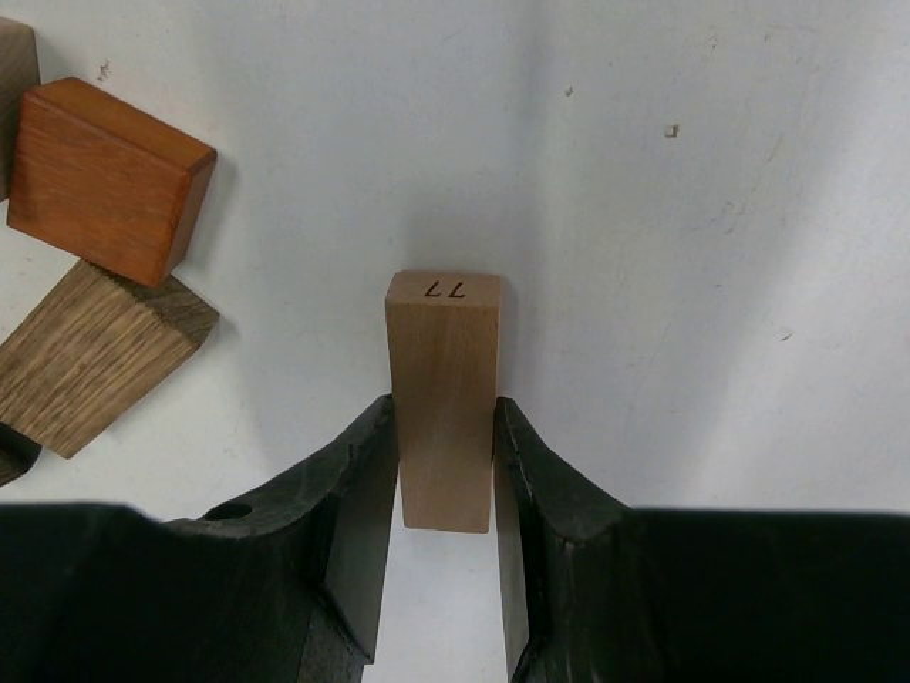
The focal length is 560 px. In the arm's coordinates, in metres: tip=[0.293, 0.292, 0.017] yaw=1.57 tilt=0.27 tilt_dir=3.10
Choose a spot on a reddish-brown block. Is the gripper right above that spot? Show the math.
Reddish-brown block: pixel (108, 181)
Where the gripper would land: (446, 407)
Gap right in the image ≈ -0.061 m
Gap up in the image ≈ 0.066 m
Image right, in the arm's axes = (cos(yaw), sin(yaw)) = (cos(1.57), sin(1.57)) = (0.001, 1.000)
Image up, in the arm's axes = (-sin(yaw), cos(yaw)) = (-1.000, 0.001)
Move = gap right * image right + gap up * image up = -0.061 * (0.001, 1.000) + 0.066 * (-1.000, 0.001) = (-0.066, -0.061) m
Goal = tip + move = (0.293, 0.292) + (-0.066, -0.061) = (0.227, 0.231) m
Length of the move = sqrt((-0.066)^2 + (-0.061)^2) = 0.090 m
Lined up (within 0.02 m)? 0.090 >= 0.02, so no
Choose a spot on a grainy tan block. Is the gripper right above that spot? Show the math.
Grainy tan block: pixel (441, 313)
Where the gripper would land: (446, 407)
Gap right in the image ≈ 0.000 m
Gap up in the image ≈ 0.036 m
Image right, in the arm's axes = (cos(yaw), sin(yaw)) = (cos(1.57), sin(1.57)) = (0.001, 1.000)
Image up, in the arm's axes = (-sin(yaw), cos(yaw)) = (-1.000, 0.001)
Move = gap right * image right + gap up * image up = 0.000 * (0.001, 1.000) + 0.036 * (-1.000, 0.001) = (-0.036, 0.000) m
Goal = tip + move = (0.293, 0.292) + (-0.036, 0.000) = (0.257, 0.292) m
Length of the move = sqrt((-0.036)^2 + 0.000^2) = 0.036 m
Lined up (within 0.02 m)? 0.036 >= 0.02, so no
